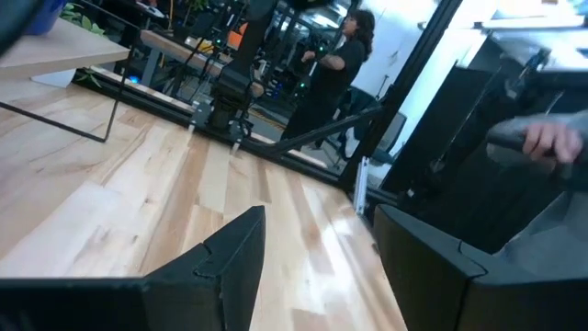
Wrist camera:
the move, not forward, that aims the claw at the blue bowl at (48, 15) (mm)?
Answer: left: 246 / up: 97
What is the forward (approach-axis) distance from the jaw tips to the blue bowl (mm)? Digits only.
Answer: 215
